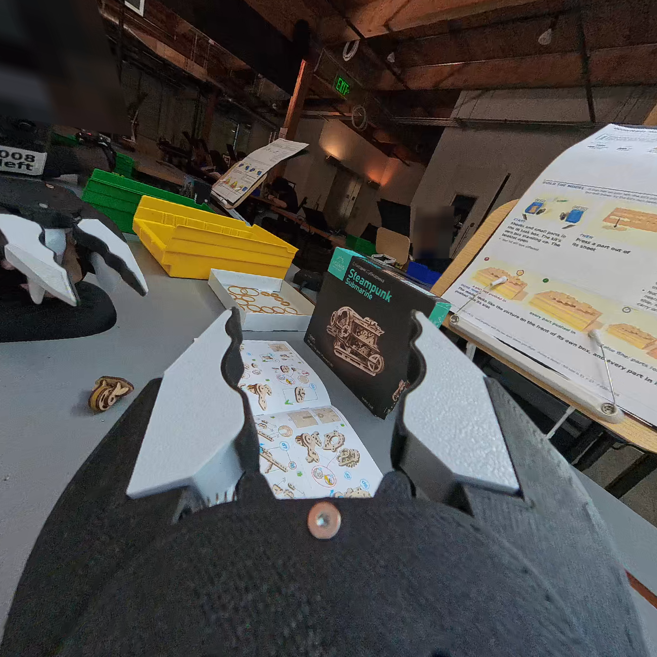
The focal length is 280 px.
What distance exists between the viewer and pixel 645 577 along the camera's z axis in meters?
0.292

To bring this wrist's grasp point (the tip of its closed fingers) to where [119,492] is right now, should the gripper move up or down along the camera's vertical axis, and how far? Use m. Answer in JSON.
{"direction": "down", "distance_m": 0.048}

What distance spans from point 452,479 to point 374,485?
0.239 m

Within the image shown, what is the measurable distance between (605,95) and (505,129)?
3.574 feet

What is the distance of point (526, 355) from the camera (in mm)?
354

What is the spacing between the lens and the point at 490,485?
60 mm

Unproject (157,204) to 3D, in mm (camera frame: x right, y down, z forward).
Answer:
(-378, -273, 609)

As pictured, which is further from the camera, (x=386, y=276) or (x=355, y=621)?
(x=386, y=276)

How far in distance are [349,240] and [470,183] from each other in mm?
3282

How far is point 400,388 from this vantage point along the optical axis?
34.3 cm

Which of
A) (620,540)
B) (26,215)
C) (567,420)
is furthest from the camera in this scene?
(567,420)

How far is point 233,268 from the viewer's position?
23.43 inches

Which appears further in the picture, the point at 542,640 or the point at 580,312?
the point at 580,312

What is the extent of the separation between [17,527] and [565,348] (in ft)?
1.667

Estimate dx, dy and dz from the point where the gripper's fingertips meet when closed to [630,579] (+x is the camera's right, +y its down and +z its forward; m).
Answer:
(0.310, 0.270, 0.128)

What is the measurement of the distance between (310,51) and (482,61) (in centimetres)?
262.4

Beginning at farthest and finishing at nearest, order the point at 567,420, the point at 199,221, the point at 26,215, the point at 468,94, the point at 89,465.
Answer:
the point at 468,94, the point at 567,420, the point at 199,221, the point at 26,215, the point at 89,465

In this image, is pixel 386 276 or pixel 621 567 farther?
pixel 386 276

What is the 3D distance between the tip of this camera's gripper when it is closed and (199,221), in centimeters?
66.5

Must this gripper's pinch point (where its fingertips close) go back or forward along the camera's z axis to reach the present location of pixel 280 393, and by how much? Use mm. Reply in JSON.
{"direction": "forward", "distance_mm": 173}

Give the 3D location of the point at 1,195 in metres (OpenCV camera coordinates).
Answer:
(-0.277, -0.113, 0.234)

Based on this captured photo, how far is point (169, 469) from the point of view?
0.062m

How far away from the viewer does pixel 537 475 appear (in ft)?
0.199

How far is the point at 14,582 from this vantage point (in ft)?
0.456

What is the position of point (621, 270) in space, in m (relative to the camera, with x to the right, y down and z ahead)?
(0.352, -0.069, 0.330)

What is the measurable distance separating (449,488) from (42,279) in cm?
29.6

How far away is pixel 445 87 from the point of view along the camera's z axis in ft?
13.830
